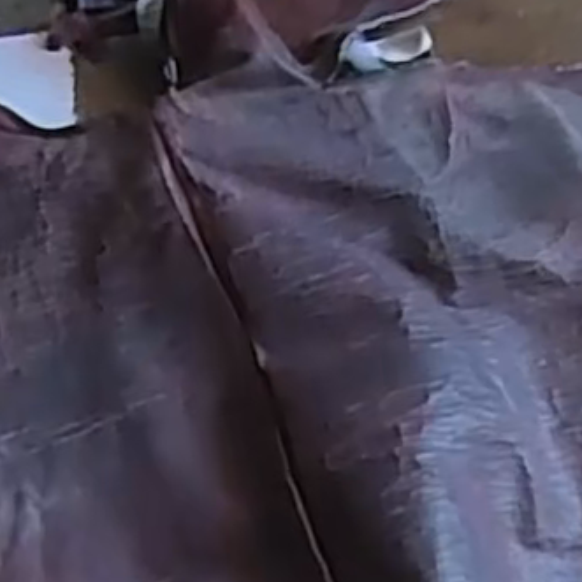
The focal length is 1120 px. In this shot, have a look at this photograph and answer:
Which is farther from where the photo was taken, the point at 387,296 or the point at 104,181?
the point at 104,181

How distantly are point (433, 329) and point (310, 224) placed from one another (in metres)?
0.106

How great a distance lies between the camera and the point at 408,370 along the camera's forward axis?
578 mm

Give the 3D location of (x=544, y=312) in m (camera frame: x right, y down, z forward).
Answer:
(0.148, 0.012, 0.651)

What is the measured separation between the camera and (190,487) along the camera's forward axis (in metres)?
0.597

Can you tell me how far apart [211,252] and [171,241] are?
0.027 m

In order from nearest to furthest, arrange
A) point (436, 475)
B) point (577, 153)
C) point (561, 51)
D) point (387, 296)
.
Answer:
point (436, 475) → point (387, 296) → point (577, 153) → point (561, 51)

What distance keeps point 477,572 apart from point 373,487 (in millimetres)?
61

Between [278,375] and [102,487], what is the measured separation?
0.360 ft

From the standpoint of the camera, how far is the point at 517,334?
0.640 metres

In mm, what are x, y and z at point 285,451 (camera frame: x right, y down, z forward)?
(-2, 82, 583)

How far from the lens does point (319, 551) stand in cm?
55.6

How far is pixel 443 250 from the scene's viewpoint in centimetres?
65.2

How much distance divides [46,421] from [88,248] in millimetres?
108

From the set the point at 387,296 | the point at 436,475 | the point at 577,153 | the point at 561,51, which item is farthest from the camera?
the point at 561,51

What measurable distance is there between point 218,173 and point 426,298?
0.478 feet

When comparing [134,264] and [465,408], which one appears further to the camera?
[134,264]

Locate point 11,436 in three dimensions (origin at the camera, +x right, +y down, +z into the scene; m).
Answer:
(-0.152, 0.079, 0.621)

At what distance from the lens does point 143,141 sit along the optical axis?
2.273 feet

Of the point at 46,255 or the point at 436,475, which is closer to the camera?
the point at 436,475

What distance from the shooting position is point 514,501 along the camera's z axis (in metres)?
0.572

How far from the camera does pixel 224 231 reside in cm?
64.7

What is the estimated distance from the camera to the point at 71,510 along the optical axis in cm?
60.0
